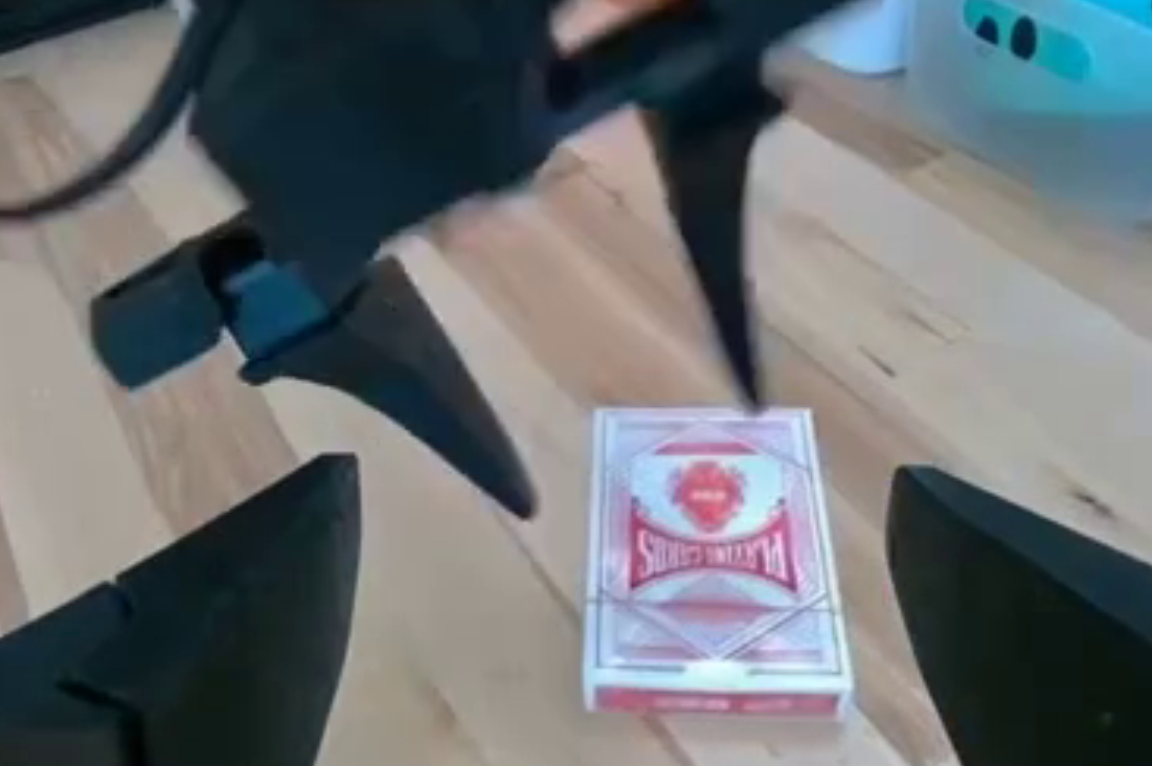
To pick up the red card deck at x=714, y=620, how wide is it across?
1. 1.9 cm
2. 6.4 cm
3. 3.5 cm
2
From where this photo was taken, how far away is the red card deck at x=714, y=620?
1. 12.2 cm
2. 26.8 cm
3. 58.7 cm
2
